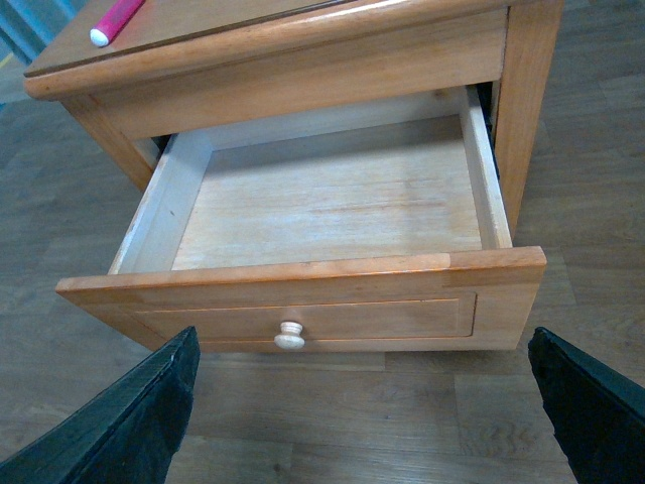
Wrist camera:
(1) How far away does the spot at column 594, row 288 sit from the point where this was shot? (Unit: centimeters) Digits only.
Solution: 60.7
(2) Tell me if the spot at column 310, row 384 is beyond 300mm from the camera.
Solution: yep
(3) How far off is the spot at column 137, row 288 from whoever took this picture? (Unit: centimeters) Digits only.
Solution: 31.2
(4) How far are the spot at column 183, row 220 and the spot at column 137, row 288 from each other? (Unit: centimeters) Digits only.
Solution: 18.7
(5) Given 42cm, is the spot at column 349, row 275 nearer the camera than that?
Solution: yep
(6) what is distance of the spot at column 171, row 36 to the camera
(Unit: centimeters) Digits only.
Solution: 32.9
